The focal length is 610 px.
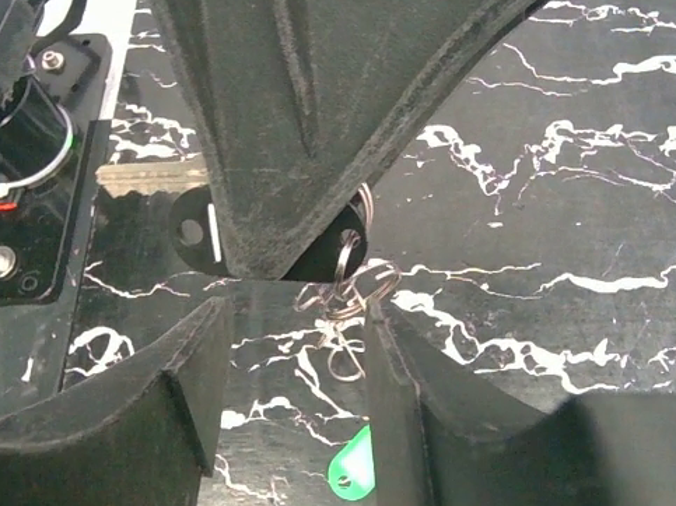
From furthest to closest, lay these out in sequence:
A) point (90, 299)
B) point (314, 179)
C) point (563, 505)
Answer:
point (90, 299)
point (314, 179)
point (563, 505)

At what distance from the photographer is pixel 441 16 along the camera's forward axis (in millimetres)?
99

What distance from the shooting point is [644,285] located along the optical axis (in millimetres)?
314

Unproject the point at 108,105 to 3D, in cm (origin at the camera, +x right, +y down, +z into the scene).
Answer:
(-15.2, -9.8, 39.4)

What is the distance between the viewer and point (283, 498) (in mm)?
284

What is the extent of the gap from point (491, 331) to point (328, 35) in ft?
0.763

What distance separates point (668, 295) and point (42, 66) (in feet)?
1.339

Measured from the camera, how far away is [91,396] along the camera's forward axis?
0.085 m

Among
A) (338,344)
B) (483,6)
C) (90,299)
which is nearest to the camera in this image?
(483,6)

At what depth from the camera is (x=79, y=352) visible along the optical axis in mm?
322

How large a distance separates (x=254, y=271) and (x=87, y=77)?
1.091 ft

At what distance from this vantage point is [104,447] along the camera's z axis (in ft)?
0.204

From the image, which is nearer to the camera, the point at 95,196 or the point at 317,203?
the point at 317,203

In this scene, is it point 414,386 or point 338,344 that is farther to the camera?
point 338,344

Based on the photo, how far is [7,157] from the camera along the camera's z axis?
33.3cm

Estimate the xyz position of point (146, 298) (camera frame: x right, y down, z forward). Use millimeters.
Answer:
(-106, 25, 333)

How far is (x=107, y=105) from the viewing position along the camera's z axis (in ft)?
1.294

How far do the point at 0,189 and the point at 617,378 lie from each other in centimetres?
35.2

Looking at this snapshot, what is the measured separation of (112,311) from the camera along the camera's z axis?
1.086 ft

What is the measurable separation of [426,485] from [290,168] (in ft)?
0.232

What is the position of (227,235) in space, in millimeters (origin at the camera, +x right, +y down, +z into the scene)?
(-24, -4, 130)

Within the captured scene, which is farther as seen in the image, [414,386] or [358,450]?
[358,450]

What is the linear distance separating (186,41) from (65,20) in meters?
0.317
